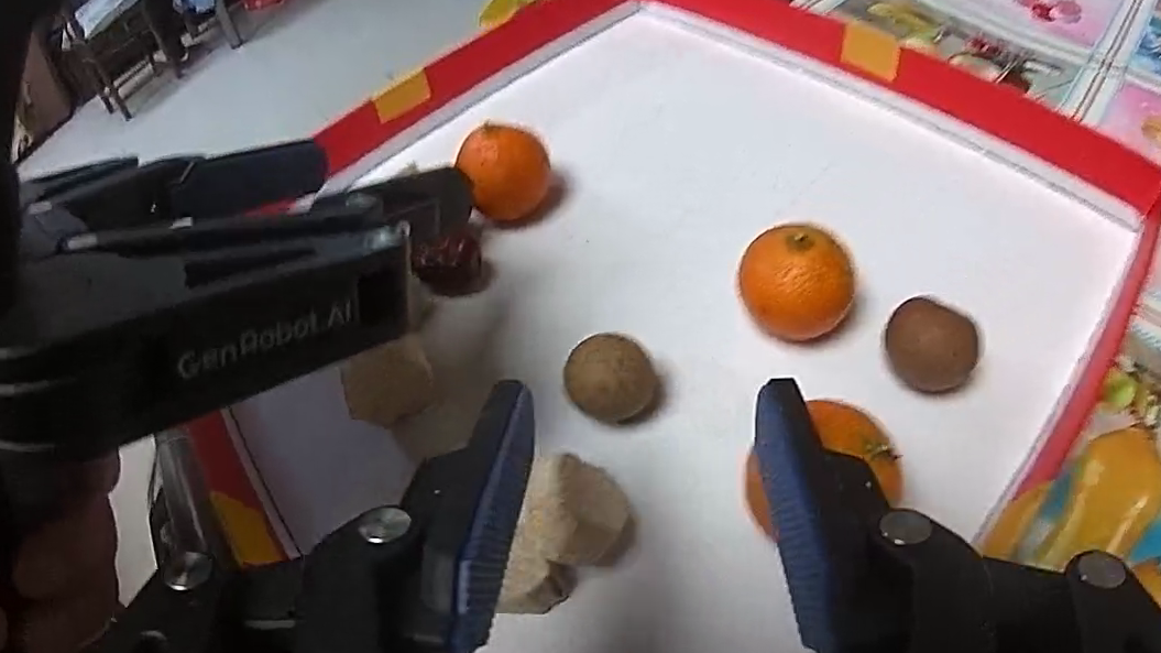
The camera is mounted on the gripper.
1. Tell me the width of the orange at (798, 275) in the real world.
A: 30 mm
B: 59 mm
A
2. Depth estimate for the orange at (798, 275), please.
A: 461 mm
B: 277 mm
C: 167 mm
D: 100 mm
C
